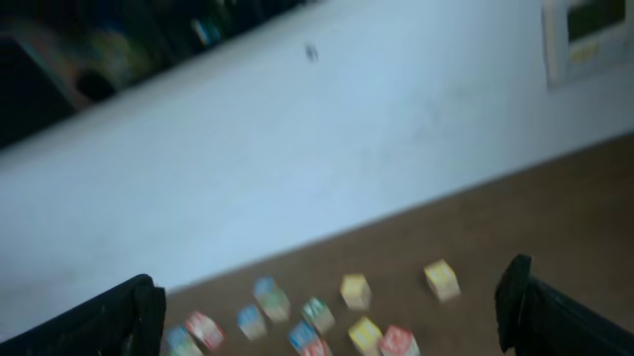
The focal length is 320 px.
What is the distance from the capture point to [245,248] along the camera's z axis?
661mm

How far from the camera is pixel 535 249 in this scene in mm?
437

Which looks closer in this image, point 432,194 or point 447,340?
point 447,340

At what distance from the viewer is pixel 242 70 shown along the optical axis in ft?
1.687

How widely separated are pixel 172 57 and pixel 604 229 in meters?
0.669

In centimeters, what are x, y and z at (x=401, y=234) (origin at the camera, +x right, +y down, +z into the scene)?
(15.6, 10.3, 57.2)

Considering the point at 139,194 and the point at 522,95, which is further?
the point at 139,194

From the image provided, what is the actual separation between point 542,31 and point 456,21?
0.135m

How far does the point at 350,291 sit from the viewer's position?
1.529 feet

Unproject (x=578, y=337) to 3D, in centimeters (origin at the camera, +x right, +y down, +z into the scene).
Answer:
(5.4, 3.3, 6.5)

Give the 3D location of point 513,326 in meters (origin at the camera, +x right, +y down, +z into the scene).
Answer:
(0.053, 0.040, 0.085)

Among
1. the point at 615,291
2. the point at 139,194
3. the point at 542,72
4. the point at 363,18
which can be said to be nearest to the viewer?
the point at 615,291

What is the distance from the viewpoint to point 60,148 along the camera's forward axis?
56.8 centimetres

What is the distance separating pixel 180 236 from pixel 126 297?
0.619 meters

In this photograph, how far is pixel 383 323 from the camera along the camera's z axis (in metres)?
0.433

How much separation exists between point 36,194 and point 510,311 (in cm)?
78.0

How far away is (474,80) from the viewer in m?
0.520

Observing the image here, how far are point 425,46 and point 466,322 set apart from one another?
39.7 cm

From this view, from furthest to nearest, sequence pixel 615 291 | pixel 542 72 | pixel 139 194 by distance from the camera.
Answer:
pixel 139 194, pixel 542 72, pixel 615 291

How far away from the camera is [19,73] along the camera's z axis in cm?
52.2

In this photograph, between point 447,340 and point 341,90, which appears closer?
point 447,340

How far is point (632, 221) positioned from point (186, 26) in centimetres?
68.1

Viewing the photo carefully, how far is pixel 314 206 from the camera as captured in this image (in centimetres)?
62.0
